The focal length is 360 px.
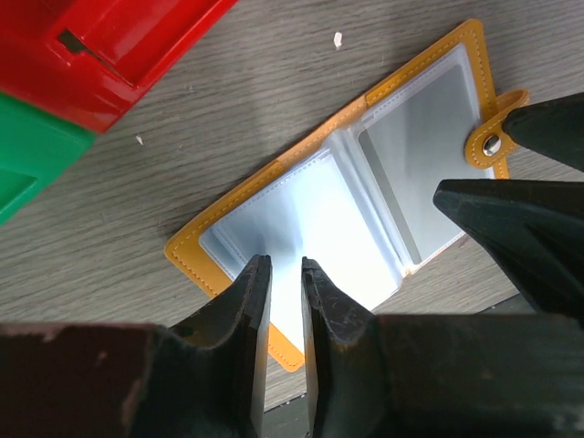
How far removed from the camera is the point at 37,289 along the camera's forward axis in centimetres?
13.3

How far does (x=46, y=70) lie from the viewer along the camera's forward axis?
0.212 feet

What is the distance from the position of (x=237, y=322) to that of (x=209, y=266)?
76mm

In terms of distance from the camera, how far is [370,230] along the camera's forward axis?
0.169 metres

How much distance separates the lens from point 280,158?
0.143 m

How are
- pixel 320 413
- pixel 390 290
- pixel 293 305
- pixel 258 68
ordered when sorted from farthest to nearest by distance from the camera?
pixel 390 290 > pixel 293 305 > pixel 258 68 > pixel 320 413

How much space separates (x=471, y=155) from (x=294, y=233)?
92 mm

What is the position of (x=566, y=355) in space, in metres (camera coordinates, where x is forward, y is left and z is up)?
(0.032, -0.025, -0.012)

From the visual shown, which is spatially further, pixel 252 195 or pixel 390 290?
pixel 390 290

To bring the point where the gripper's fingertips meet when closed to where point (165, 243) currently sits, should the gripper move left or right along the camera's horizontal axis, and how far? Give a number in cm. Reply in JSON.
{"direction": "left", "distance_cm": 4.7}

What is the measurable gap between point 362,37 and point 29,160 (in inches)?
4.58

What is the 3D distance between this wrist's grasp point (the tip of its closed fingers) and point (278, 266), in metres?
0.011

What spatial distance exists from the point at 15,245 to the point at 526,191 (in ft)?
0.565

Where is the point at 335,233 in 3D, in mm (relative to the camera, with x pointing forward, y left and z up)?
(163, -19, -6)

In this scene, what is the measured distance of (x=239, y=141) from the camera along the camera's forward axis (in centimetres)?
13.6

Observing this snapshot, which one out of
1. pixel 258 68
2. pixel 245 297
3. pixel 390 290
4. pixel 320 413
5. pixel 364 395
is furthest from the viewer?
pixel 390 290

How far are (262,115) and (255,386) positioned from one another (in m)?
0.095

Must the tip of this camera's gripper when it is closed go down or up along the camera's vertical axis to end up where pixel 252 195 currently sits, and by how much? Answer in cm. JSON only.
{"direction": "up", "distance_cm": 2.8}

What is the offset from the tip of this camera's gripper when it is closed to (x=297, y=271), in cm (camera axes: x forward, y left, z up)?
(1.5, -0.6, -0.5)

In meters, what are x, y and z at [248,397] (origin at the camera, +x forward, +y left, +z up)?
(0.068, 0.008, -0.034)

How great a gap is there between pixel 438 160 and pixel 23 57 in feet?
0.509

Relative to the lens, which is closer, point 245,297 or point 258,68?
point 245,297

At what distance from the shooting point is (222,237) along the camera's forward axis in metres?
0.145

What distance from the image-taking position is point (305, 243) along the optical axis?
0.159 metres

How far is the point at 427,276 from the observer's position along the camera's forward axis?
8.34 inches

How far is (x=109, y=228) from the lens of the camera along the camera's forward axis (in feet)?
0.435
